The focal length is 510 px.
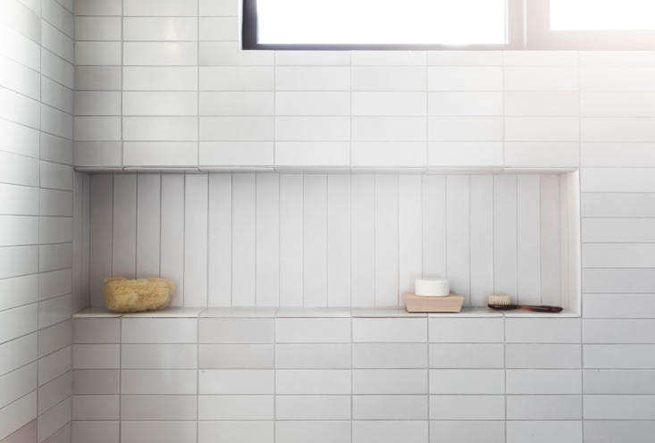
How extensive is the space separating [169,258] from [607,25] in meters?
2.28

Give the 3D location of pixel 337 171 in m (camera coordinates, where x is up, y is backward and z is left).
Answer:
(0.22, -2.33, -0.04)

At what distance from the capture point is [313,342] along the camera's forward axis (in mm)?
2189

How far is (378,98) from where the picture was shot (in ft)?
7.23

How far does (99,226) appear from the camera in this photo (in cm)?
241

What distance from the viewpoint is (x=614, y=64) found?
7.25ft

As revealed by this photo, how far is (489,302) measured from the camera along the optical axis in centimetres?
233

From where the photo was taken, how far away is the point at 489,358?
7.18 feet

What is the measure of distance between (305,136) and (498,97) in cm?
84

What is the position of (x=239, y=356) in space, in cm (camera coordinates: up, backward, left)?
(-58, -219, 38)

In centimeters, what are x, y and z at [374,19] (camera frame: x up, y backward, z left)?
(92, -234, -22)

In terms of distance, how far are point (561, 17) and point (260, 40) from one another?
54.0 inches

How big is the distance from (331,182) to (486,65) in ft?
2.80

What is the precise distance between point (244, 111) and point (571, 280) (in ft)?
5.35

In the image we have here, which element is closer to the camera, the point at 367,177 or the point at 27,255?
the point at 27,255

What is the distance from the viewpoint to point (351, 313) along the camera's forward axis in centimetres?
223

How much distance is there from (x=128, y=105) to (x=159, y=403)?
1275mm

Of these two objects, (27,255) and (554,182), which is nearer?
(27,255)

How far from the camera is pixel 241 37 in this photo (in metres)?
2.29

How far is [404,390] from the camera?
2.19m
